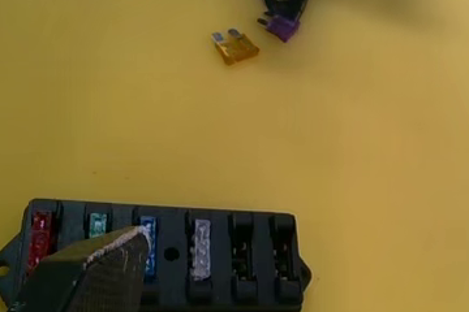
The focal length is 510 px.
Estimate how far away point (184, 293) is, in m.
0.155
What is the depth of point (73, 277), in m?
0.070
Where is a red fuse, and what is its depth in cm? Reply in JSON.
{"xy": [42, 219], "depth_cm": 15.0}
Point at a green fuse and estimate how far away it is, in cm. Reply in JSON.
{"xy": [98, 224], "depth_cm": 15.5}
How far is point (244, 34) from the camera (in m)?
0.239
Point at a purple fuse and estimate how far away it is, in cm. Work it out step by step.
Pixel: (280, 26)
Opposite edges: (265, 14), (294, 33)
Size in the image = sqrt((294 - 265)^2 + (33 - 14)^2) = 35 px
Physical size: about 1.8 cm
Distance from the camera = focal length * physical size / size in the image = 510 * 1.8 / 35 = 26.2 cm
